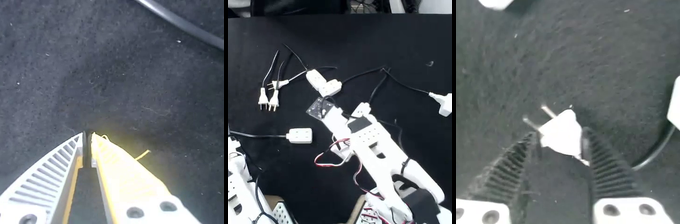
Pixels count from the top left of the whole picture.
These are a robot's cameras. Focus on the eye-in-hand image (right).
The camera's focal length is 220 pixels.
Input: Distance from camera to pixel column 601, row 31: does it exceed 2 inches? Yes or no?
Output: yes
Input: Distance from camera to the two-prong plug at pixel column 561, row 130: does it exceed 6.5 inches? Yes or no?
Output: no
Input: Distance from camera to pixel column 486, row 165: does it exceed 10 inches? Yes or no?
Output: no
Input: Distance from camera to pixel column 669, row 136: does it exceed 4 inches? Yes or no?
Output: yes
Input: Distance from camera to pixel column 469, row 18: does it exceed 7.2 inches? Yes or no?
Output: no
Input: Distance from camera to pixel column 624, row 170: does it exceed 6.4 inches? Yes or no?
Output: no
